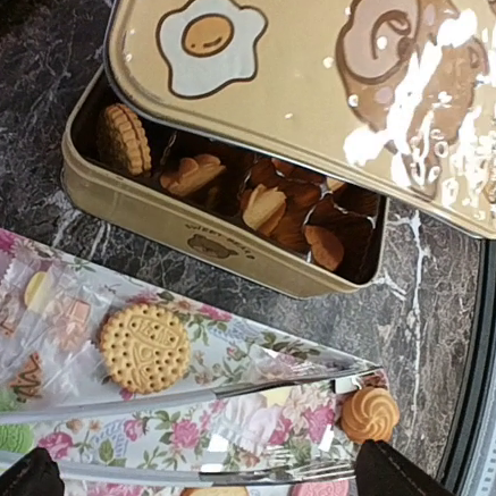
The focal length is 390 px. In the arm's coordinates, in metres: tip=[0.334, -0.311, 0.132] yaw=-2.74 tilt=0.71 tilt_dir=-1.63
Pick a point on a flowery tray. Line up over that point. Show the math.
Flowery tray: at (169, 438)
Going straight down, the gripper lands at: (134, 407)
Gap right in the picture ≈ 0.020 m
Gap up in the picture ≈ -0.019 m
Picture right, in the arm's axes = (cos(yaw), sin(yaw)) = (cos(-2.74), sin(-2.74)) = (-0.920, -0.391)
Picture up, in the arm's axes = (-sin(yaw), cos(yaw)) = (0.391, -0.920)
Move = gap right × picture right + gap up × picture up = 0.020 × (-0.920, -0.391) + (-0.019) × (0.391, -0.920) = (-0.026, 0.010) m
New position = tip + move = (0.334, -0.311) + (-0.026, 0.010) = (0.308, -0.301) m
Length of the move = √((-0.026)² + 0.010²) = 0.028 m
Lined up already (within 0.02 m)? 0.028 ≥ 0.02, so no
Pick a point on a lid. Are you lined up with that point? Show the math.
Lid: at (396, 92)
Going straight down, the gripper lands at: (134, 407)
Gap right in the picture ≈ 0.058 m
Gap up in the picture ≈ 0.111 m
Picture right, in the arm's axes = (cos(yaw), sin(yaw)) = (cos(-2.74), sin(-2.74)) = (-0.920, -0.391)
Picture up, in the arm's axes = (-sin(yaw), cos(yaw)) = (0.391, -0.920)
Move = gap right × picture right + gap up × picture up = 0.058 × (-0.920, -0.391) + 0.111 × (0.391, -0.920) = (-0.010, -0.125) m
New position = tip + move = (0.334, -0.311) + (-0.010, -0.125) = (0.324, -0.436) m
Length of the move = √((-0.010)² + (-0.125)²) = 0.125 m
Lined up (within 0.02 m)? 0.125 ≥ 0.02, so no
